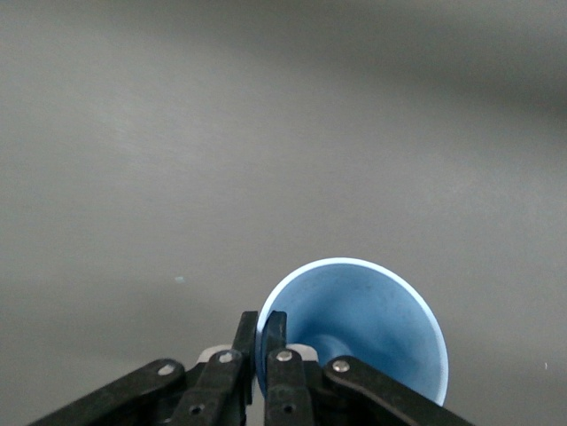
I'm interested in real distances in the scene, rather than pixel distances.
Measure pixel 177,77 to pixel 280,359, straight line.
0.377 metres
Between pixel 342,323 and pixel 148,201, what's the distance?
0.282 metres
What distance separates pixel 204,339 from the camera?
0.391 metres
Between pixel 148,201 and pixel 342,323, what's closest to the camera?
pixel 342,323
